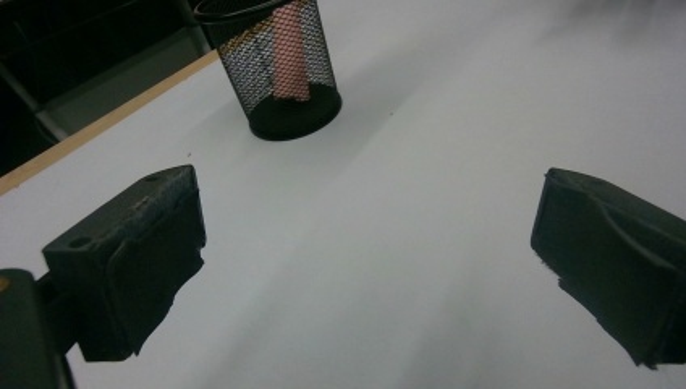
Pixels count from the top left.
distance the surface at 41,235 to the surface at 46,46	157.6 centimeters
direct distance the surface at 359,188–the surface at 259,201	6.8 centimeters
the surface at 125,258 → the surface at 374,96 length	26.7 centimeters
